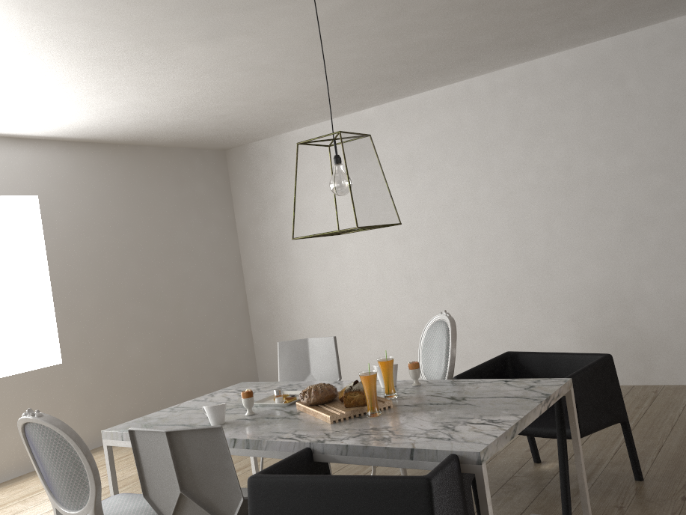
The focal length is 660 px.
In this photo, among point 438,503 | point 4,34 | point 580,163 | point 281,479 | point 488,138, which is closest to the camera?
point 438,503

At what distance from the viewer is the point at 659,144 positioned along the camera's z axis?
4.32 meters

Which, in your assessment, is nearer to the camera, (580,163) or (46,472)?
(46,472)

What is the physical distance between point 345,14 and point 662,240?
102 inches

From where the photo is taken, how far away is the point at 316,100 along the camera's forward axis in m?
5.06

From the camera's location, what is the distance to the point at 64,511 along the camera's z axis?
231 centimetres

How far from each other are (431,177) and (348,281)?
48.2 inches

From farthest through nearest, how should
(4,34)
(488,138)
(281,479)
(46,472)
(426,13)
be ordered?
(488,138), (426,13), (4,34), (46,472), (281,479)

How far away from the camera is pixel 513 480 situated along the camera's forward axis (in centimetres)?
315

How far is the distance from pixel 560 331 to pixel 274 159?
3.03 metres

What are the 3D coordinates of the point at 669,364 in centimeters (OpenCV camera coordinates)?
(218, 71, 440)

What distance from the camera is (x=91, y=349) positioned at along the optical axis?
5187mm

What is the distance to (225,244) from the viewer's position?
6458 mm

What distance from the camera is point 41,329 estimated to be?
510 centimetres

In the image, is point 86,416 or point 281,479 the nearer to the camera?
point 281,479

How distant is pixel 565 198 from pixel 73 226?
3708mm

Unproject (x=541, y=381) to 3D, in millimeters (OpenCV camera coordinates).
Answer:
(777, 483, 2579)

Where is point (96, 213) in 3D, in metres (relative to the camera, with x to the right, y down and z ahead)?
(-1.97, -0.35, 5.36)

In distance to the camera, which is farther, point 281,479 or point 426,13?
point 426,13

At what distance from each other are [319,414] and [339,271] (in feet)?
11.3

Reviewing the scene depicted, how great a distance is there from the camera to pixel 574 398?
265cm

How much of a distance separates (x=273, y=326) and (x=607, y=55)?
3764 mm

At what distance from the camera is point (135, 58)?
139 inches
